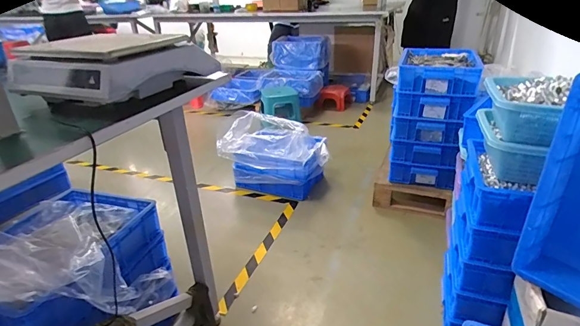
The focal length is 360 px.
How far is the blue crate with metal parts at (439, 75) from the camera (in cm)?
154.0
